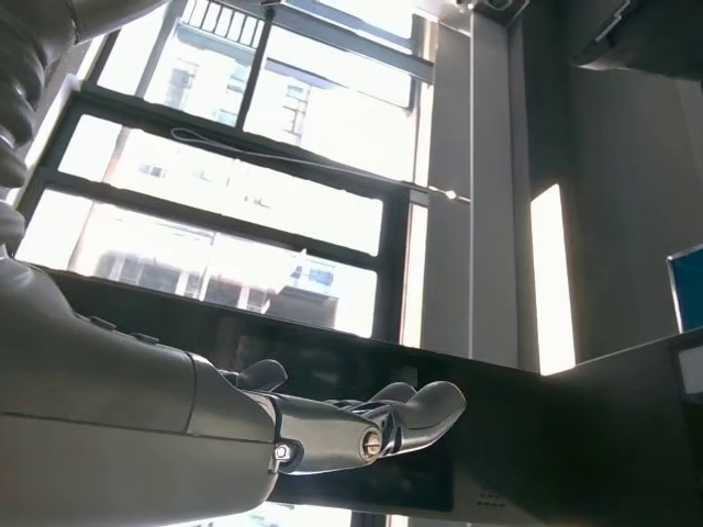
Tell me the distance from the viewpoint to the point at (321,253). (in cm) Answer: 316 cm.
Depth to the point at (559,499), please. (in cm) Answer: 45 cm.
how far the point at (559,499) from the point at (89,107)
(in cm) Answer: 315 cm.
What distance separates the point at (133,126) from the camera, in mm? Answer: 2945 mm.
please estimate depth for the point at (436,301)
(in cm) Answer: 317 cm.
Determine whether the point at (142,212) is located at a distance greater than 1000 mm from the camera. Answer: Yes.
